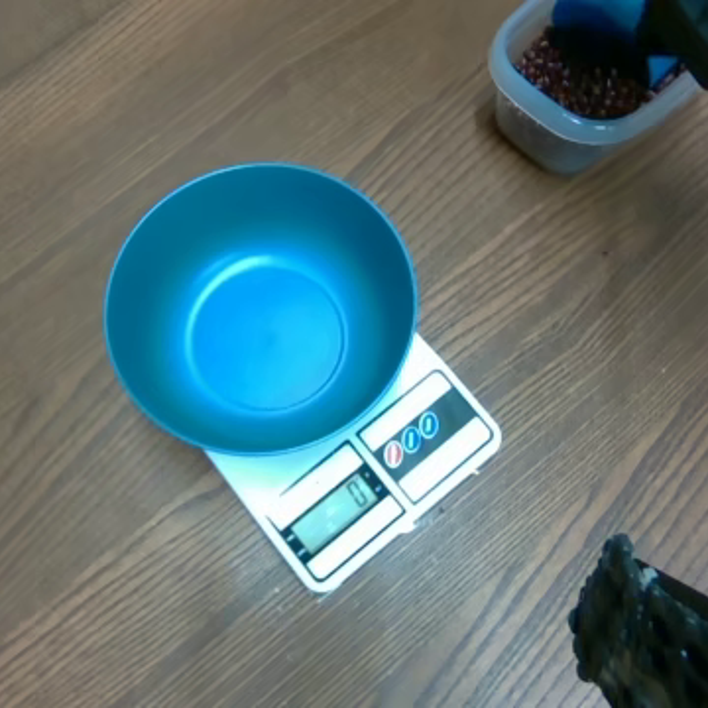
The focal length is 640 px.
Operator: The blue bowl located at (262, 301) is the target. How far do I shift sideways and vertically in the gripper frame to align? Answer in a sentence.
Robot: In the end effector's frame, pointing the fingers straight at the blue bowl located at (262, 301) calls for a shift of 2 centimetres to the left and 8 centimetres down.
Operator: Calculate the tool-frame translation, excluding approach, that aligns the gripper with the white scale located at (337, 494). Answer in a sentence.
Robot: It's 3 centimetres to the right and 17 centimetres down.
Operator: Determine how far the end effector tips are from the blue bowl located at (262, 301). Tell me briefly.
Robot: Estimated at 32 centimetres.
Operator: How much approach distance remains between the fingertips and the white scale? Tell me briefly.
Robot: Approx. 24 centimetres.
